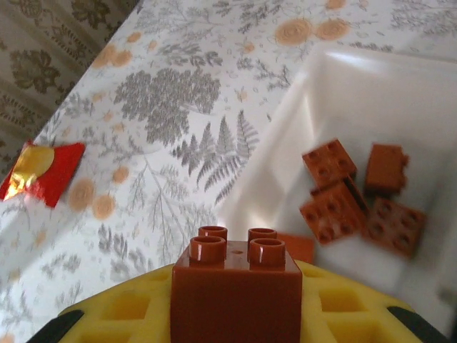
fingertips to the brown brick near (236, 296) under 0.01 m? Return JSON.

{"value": false}

